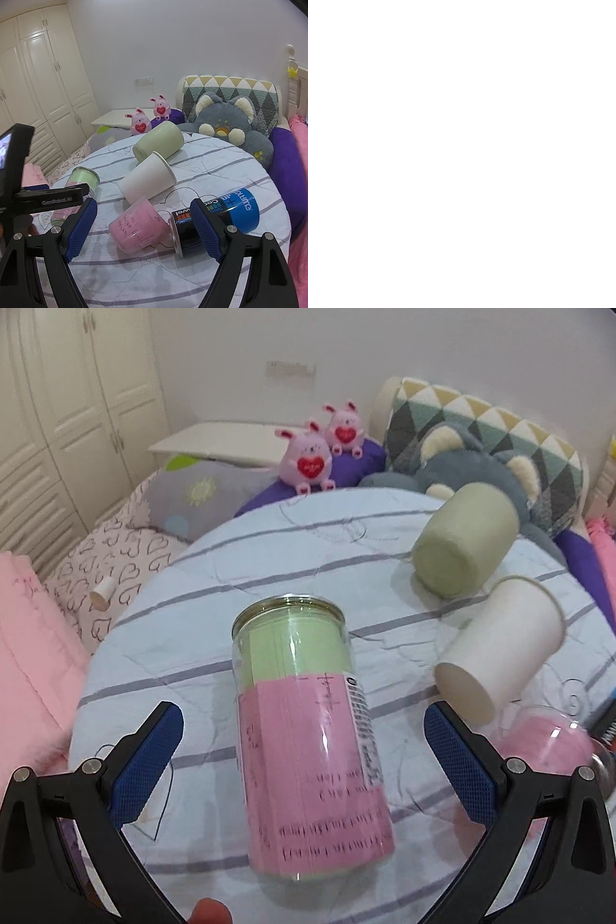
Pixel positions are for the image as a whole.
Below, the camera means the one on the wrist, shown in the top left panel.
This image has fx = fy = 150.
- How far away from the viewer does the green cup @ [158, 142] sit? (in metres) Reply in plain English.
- The green cup @ [158, 142] sits 0.319 metres from the camera.
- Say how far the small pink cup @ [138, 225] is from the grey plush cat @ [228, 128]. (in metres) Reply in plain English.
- The real-world distance between the small pink cup @ [138, 225] and the grey plush cat @ [228, 128] is approximately 0.737 metres.
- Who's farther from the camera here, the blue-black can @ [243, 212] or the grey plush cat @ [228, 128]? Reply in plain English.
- Between the grey plush cat @ [228, 128] and the blue-black can @ [243, 212], the one that lies farther from the camera is the grey plush cat.
